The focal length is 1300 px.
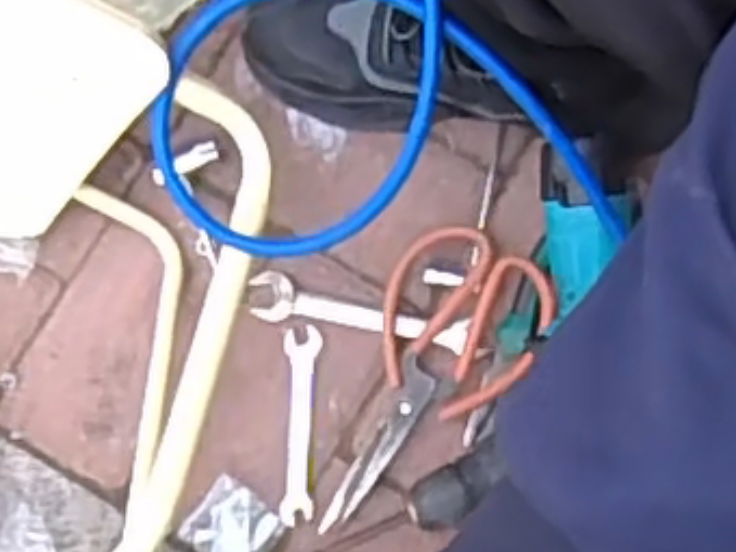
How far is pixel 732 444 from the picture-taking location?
14.52 inches

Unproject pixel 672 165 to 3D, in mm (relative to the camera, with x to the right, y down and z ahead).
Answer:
(92, -33, 390)

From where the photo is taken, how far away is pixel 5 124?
0.745 m

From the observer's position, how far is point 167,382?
2.598 feet

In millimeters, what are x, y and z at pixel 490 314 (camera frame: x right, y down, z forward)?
(75, 24, 794)

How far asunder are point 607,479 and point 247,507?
1.437 ft

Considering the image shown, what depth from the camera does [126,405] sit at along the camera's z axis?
809 mm

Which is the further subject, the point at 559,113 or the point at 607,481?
the point at 559,113

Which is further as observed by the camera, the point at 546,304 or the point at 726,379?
the point at 546,304

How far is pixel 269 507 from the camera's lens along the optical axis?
78.9cm

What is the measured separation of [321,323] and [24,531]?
0.218m

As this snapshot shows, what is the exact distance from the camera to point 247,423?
0.797 meters

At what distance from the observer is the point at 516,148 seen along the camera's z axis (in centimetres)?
82.4

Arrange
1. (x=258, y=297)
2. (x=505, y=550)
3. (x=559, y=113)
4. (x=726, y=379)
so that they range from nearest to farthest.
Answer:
1. (x=726, y=379)
2. (x=505, y=550)
3. (x=559, y=113)
4. (x=258, y=297)

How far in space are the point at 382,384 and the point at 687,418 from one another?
0.438 metres

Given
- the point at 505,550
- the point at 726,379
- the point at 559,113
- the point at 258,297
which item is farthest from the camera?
the point at 258,297

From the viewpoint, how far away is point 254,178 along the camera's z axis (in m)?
0.755

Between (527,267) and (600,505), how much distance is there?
15.89 inches

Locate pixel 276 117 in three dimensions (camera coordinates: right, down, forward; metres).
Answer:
(-0.058, -0.100, 0.827)

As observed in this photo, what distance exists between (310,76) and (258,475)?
0.244 m

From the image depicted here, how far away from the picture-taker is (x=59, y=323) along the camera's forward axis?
32.16 inches

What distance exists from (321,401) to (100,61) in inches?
9.68

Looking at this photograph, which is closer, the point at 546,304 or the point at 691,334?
the point at 691,334
